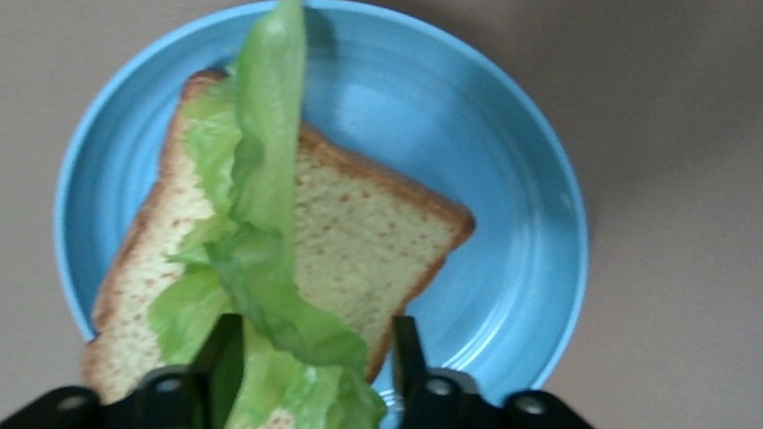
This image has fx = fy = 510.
Relative move from jaws to the blue plate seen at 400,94?
right by 1.1 in, then up by 3.2 in, then forward by 1.0 in
Say the depth of the lettuce seen at 304,354.
5.5 in
From the jaws, how far left or right is the lettuce seen at 304,354?
left by 0.1 in
